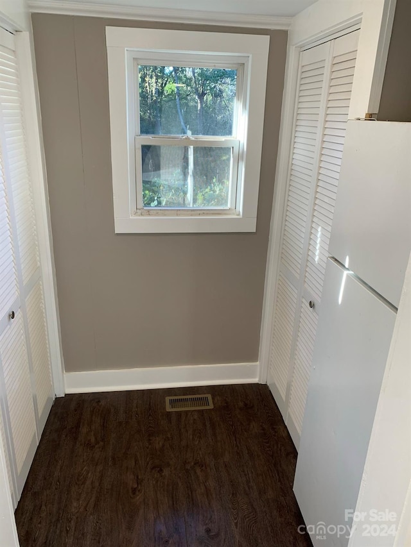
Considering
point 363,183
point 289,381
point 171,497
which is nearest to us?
point 363,183

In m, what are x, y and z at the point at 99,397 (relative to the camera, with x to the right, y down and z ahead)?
(-0.68, 0.80, 2.63)

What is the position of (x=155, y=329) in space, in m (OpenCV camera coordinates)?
(-0.32, 0.36, 2.62)

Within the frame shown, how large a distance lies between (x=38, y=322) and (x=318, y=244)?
5.09 feet

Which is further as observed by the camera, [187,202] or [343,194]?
[187,202]

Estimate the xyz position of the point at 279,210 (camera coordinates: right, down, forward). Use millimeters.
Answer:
(437, -375, 2416)

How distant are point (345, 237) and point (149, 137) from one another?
1320 mm

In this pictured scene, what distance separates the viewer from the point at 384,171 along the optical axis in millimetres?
1184

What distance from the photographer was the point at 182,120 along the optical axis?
2.29m

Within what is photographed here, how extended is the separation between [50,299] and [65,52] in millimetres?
1316

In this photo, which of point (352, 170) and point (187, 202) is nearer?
point (352, 170)

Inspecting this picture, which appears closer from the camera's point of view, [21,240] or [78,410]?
[21,240]

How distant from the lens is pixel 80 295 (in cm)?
248

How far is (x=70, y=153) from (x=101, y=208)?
0.33m

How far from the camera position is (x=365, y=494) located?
2.77 feet

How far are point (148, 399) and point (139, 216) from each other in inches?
45.8

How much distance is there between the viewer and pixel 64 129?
215cm

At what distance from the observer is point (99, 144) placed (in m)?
2.20

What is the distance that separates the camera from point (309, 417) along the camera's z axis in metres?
1.74

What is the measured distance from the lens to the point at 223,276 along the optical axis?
8.42 feet

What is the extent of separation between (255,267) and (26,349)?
138 cm

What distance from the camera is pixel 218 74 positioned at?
2.25m

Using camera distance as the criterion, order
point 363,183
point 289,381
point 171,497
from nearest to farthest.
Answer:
point 363,183
point 171,497
point 289,381
